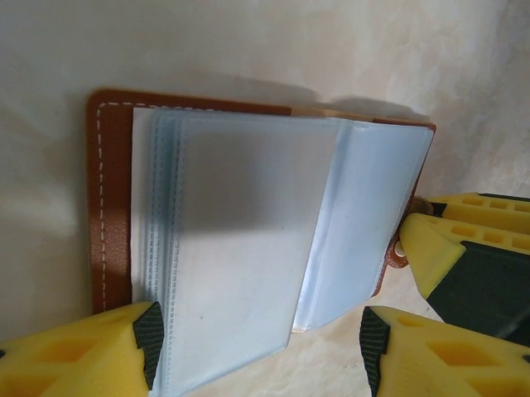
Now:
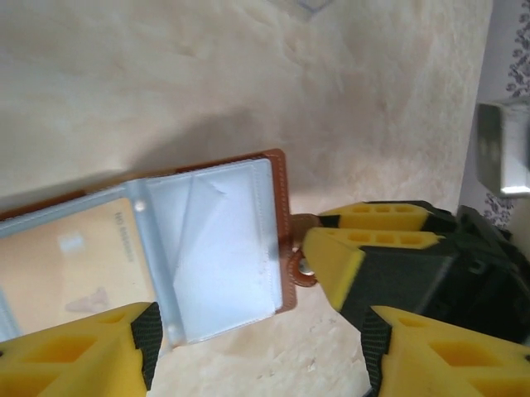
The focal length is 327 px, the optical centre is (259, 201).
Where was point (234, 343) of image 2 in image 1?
[337, 328]
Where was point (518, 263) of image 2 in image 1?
out of view
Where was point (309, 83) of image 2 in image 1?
[506, 21]
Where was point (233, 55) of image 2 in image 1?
out of view
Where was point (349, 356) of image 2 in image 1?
hidden
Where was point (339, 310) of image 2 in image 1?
moved
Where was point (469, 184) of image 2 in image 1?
out of view
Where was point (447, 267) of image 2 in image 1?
out of view
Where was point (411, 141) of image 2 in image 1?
out of view
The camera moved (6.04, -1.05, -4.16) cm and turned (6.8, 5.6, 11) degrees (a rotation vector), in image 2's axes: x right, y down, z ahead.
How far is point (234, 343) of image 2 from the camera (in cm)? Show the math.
Same point in image 1: (337, 328)
Lens distortion: small
Without the rotation = (337, 328) rotated by (-6.8, -5.6, -11) degrees = (334, 356)
Parallax in x = 334 − 234 = 100 px
Pixels from centre = 334 − 259 = 75 px
Depth = (focal length × move right − pixels from centre × move ahead) / parallax = (327 × 6.04 − 75 × (-4.16)) / 100 = (1975.08 − (-312)) / 100 = 2287.08 / 100 = 22.9 cm
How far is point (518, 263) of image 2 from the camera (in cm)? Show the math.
Same point in image 1: out of view, so can't triangulate
Estimated depth ≈ 14.5 cm
